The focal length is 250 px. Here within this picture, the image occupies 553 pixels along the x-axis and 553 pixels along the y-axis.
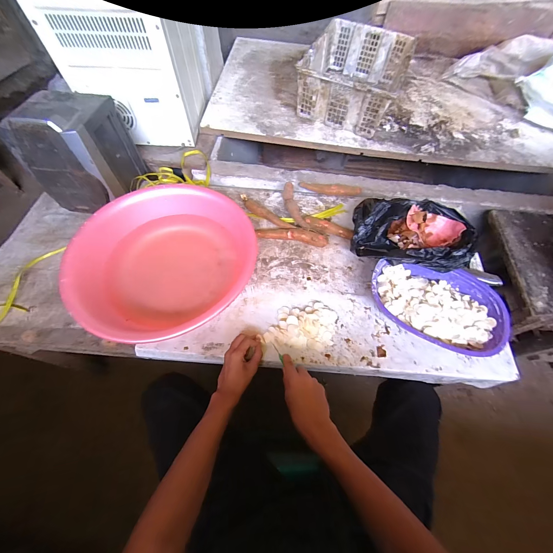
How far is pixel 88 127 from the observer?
0.612 m

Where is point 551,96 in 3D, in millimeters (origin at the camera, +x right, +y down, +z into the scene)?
(1147, -754, 1057)

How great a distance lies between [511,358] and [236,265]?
70.2cm

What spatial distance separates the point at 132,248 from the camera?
67.4cm

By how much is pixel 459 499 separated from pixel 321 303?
1265 millimetres

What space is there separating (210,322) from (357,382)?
0.774m

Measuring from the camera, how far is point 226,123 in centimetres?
91.0

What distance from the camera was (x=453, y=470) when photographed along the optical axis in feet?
3.805

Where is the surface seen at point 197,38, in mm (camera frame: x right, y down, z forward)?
(-268, -807, 856)

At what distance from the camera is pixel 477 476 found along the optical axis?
1.113 m

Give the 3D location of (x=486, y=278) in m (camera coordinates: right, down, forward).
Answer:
(0.561, 0.005, 0.677)

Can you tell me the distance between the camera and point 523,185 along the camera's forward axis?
97.2cm

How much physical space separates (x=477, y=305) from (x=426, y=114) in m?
0.861

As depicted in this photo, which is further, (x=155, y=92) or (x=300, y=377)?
(x=155, y=92)

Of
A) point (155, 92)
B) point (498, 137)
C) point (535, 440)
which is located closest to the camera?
point (155, 92)

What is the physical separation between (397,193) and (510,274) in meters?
0.397

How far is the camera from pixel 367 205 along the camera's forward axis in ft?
2.361

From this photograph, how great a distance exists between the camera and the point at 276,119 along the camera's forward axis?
0.943 m

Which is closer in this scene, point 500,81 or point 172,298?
point 172,298

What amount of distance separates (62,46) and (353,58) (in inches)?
41.61

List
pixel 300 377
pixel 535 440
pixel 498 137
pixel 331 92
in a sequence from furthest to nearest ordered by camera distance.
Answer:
pixel 535 440, pixel 498 137, pixel 331 92, pixel 300 377

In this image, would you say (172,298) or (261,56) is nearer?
(172,298)

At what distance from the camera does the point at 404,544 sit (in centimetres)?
31.9
